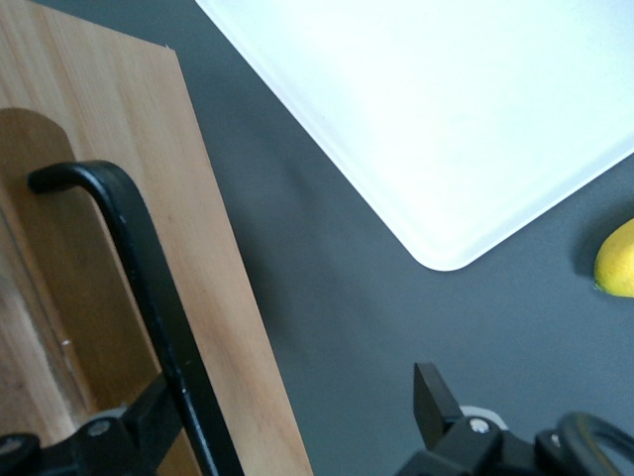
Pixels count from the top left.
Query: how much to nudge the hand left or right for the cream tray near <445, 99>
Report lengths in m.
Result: Should be 0.113 metres right.
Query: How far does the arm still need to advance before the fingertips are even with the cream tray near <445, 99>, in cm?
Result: 18.7 centimetres from the fingertips.
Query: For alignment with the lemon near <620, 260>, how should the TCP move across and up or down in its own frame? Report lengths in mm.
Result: Move 231 millimetres right and 21 millimetres up.
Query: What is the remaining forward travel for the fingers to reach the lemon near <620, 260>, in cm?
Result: The lemon near <620, 260> is 13.1 centimetres ahead.
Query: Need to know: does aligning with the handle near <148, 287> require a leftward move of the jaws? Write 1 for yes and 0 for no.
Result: 1
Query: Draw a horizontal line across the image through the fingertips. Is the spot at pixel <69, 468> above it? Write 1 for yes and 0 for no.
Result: 0.
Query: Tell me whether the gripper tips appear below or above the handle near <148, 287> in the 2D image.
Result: In the 2D image, the gripper tips are below the handle near <148, 287>.
